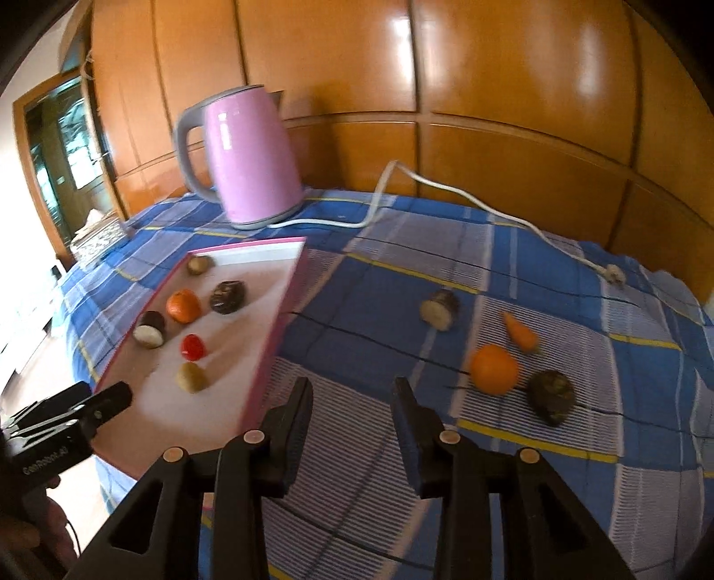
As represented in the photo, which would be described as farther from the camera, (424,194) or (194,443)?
(424,194)

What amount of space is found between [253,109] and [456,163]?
0.338m

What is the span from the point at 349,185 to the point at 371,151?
91 mm

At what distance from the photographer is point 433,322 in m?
0.246

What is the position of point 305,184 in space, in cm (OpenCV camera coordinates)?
(-10.1, -27.9, 55.4)

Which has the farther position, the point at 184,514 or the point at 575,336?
the point at 575,336

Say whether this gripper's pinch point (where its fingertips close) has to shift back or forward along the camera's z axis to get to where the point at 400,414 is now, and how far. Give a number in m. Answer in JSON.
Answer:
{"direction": "back", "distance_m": 0.033}

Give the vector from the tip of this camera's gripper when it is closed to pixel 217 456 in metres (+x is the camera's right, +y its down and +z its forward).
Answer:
(-0.041, 0.007, -0.062)

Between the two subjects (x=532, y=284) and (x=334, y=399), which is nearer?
(x=334, y=399)

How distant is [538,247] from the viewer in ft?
0.993

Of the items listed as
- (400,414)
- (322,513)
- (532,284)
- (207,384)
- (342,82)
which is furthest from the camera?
(342,82)

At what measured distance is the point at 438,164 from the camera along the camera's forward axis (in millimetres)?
410

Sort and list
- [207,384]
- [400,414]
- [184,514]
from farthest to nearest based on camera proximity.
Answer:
[207,384] > [400,414] > [184,514]

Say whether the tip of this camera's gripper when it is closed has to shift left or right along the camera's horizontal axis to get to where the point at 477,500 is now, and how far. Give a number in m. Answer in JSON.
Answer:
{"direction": "right", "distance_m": 0.029}

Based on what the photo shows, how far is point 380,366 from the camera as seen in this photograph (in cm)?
22.3

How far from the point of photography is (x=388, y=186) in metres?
0.478

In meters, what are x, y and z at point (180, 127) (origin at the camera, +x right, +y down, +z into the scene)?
(-0.273, -0.293, 0.300)

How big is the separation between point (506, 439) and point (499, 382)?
0.045 m

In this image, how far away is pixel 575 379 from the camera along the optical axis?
0.610 feet

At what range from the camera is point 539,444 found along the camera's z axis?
15.4 centimetres

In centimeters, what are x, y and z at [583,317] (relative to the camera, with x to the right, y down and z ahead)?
(26.9, 0.7, 23.3)

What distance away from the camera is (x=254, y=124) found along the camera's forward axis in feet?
1.050

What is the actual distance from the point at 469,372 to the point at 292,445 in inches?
6.62

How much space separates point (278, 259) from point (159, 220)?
0.557 metres

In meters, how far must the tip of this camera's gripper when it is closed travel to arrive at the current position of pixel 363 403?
0.078

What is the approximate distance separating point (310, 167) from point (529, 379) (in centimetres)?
54.7

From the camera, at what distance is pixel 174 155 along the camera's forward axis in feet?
2.159
